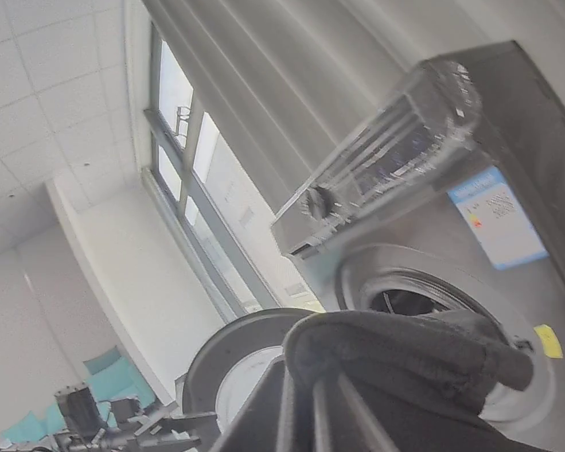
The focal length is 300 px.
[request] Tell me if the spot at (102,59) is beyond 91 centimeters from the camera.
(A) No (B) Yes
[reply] (B) Yes
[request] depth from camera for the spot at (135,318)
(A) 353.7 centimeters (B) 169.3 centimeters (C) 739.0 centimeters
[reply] (A) 353.7 centimeters
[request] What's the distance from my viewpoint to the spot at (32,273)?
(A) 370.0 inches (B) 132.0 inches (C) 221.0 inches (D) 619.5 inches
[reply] (B) 132.0 inches
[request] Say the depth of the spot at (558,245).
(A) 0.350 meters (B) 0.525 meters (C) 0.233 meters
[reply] (C) 0.233 meters
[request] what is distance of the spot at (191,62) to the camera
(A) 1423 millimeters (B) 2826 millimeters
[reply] (A) 1423 millimeters
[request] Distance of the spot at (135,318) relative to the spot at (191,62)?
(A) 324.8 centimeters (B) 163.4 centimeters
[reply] (A) 324.8 centimeters
